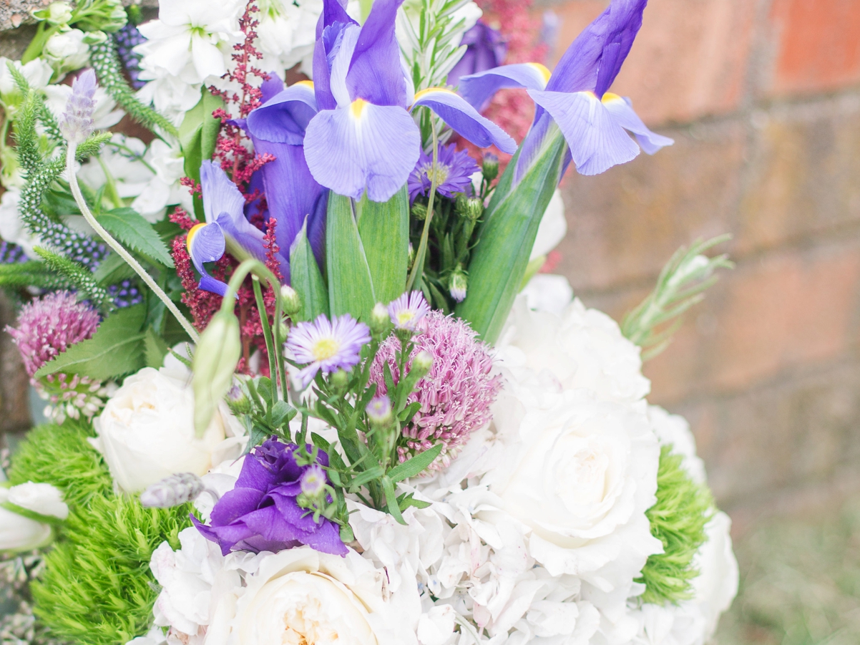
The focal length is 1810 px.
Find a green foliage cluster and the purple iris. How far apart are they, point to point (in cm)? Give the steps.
Green foliage cluster: pixel (94, 545), depth ≈ 64.4 cm
Purple iris: pixel (362, 102), depth ≈ 60.7 cm
Offset across the image ≈ 17.6 cm
Depth offset = 64.4 - 60.7 = 3.7 cm
Distance = √(offset across the image² + depth offset²) = √(17.6² + 3.7²) = 18.0 cm
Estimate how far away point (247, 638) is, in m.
0.600
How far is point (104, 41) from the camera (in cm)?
68.8
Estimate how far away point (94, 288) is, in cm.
67.9
